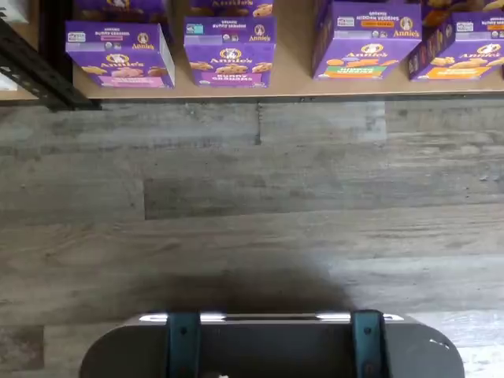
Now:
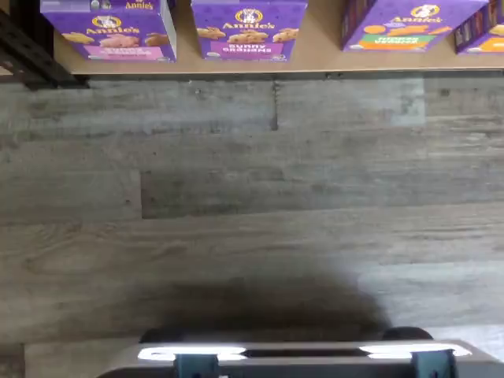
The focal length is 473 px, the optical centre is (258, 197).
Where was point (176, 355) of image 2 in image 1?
[169, 314]
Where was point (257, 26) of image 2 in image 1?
[238, 61]
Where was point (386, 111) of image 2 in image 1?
[353, 128]
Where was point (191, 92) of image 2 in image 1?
[187, 113]
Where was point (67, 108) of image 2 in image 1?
[82, 126]
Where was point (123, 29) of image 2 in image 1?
[130, 63]
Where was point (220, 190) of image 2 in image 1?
[211, 196]
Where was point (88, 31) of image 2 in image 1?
[102, 65]
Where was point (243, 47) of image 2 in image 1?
[229, 77]
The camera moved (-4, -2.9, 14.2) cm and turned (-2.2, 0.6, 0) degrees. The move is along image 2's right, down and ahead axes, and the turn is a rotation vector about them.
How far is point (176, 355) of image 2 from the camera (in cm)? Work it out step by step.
In image 1: (169, 314)
Lens distortion: small
With the camera's turn undone = (169, 314) rotated by (2.2, -0.6, 0) degrees = (165, 295)
Disparity in y = 295 - 355 = -60 px
Pixels from centre = 295 - 197 = 98 px
Depth = (focal length × move down - pixels from centre × move ahead) / disparity = (473 × (-2.9) - 98 × 14.2) / (-60) = (-1371.7 - 1391.6) / (-60) = -2763.3 / (-60) = 46.1 cm
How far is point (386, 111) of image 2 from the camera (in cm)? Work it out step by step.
In image 1: (353, 128)
Lens distortion: small
With the camera's turn undone = (353, 128) rotated by (2.2, -0.6, 0) degrees = (348, 109)
Disparity in x = 348 - 386 = -38 px
Pixels from centre = 348 - 258 = 90 px
Depth = (focal length × move right - pixels from centre × move ahead) / disparity = (473 × (-4) - 90 × 14.2) / (-38) = (-1892 - 1278) / (-38) = -3170 / (-38) = 83.4 cm
